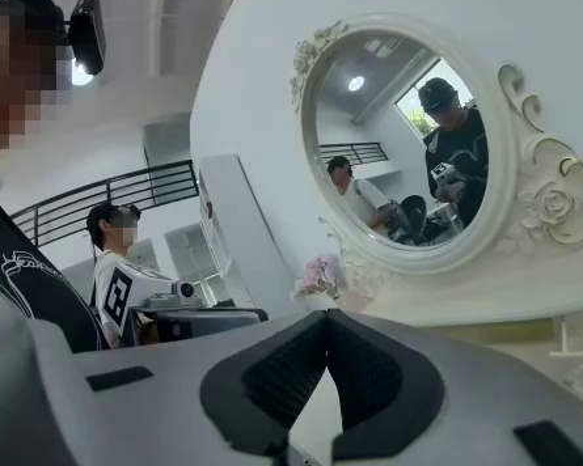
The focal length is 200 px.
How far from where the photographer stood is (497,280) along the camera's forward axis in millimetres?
255

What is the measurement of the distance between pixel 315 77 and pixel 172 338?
66.4cm

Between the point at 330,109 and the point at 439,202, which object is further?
the point at 330,109

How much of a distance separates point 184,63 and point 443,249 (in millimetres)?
5733

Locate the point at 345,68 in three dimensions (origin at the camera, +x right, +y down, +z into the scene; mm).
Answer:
(132, -447, 421)

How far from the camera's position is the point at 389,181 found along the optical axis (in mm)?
436

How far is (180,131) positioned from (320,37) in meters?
4.95

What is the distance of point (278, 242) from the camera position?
113.8 cm

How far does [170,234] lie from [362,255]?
3387 millimetres

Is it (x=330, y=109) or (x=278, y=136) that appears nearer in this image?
(x=330, y=109)

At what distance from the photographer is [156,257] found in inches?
115.26

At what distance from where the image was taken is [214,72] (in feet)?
4.47

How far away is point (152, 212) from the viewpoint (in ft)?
10.08

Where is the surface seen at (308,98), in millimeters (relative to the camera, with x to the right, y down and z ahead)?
(42, -417, 537)

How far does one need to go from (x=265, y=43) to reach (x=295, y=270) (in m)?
1.11

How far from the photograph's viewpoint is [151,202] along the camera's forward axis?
3417 mm

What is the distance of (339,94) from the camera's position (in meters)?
0.47

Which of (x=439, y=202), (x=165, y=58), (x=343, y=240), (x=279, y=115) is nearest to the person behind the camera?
(x=439, y=202)

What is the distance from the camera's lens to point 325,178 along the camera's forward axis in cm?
61.1

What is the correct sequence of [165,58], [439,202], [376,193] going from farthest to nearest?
[165,58]
[376,193]
[439,202]

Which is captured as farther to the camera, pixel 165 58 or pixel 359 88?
pixel 165 58

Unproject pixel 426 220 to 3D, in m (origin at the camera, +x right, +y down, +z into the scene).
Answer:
(0.299, -0.023, 0.379)

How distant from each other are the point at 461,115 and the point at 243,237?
3.552 feet
